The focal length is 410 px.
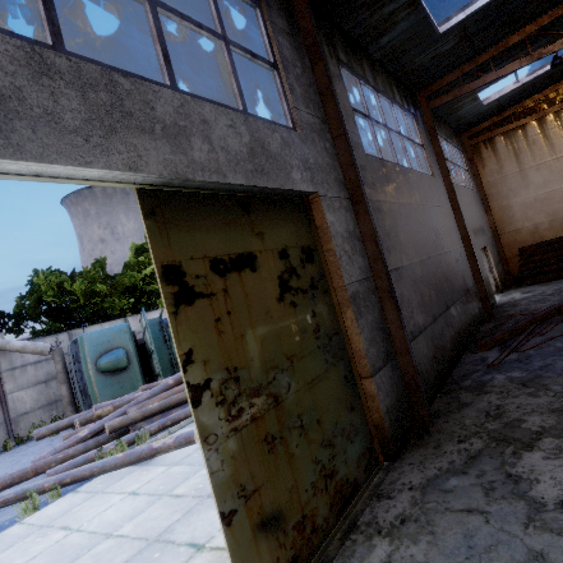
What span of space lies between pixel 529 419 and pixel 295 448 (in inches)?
140

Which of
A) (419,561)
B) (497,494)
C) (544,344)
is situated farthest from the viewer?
(544,344)

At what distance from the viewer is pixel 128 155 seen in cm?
333

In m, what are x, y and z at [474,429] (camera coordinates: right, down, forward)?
(2.81, 2.13, 5.86)

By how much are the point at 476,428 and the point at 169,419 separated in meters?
8.30

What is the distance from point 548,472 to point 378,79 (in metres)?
9.05

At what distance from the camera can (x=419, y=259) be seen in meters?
8.81

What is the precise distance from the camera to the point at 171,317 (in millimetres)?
3579

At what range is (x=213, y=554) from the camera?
16.9 feet

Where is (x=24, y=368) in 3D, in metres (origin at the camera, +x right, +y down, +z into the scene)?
(-10.39, 3.46, 17.88)

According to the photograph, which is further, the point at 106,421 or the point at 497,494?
the point at 106,421

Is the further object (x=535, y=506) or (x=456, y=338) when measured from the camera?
(x=456, y=338)

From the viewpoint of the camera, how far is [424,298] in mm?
8427

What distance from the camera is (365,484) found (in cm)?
533

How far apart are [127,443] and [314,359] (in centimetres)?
784

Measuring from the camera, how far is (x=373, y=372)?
19.0 feet

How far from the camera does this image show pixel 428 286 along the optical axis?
8.84 m

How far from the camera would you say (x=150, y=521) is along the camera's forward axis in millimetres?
6579

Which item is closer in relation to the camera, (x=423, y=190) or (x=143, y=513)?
(x=143, y=513)

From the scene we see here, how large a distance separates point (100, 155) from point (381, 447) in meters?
5.04

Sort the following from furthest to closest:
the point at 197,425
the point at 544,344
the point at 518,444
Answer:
the point at 544,344
the point at 518,444
the point at 197,425

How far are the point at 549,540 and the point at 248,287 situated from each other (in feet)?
11.6

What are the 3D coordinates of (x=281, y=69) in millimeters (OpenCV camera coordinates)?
(15, -3140, 5848)
